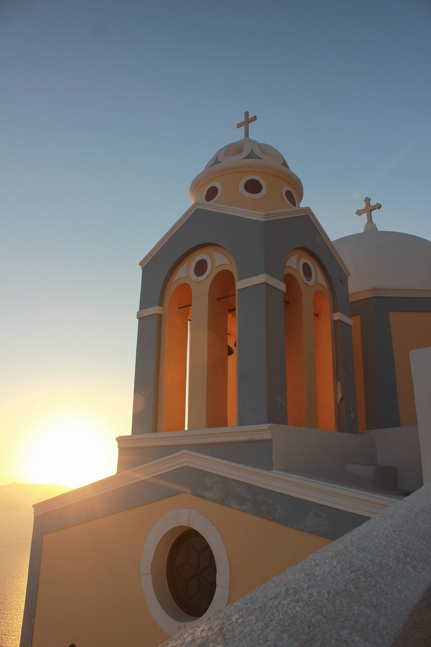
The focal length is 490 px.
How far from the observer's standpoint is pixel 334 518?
4.53m

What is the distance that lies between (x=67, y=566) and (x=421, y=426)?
478cm

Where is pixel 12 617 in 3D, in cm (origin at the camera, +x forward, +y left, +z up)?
(1700, 712, -1030)

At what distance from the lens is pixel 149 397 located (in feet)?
24.5

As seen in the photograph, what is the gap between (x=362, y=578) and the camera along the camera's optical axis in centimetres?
113

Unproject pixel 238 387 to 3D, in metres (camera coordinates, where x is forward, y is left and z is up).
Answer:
(6.41, -0.31, -0.85)

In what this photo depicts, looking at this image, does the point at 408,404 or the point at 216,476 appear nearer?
the point at 216,476

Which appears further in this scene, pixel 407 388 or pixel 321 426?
pixel 407 388

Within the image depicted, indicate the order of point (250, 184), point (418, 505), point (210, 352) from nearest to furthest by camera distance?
point (418, 505), point (210, 352), point (250, 184)

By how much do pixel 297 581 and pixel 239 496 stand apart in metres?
4.15

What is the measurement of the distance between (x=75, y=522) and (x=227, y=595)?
2485mm

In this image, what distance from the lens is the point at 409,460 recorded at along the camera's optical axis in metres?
7.41

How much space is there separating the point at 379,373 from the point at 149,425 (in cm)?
479

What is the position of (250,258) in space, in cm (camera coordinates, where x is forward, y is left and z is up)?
(688, -49, 92)

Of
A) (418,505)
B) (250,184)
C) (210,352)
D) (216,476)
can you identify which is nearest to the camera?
(418,505)

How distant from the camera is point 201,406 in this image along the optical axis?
22.8 feet

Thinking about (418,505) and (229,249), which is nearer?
(418,505)

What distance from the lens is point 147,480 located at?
5.86 m

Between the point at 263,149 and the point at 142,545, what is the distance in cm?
723

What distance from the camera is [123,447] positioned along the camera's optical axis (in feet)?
24.0

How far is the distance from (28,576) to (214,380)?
12.2 ft

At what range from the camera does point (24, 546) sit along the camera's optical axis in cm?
4269

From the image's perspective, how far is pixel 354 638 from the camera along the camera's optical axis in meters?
0.90
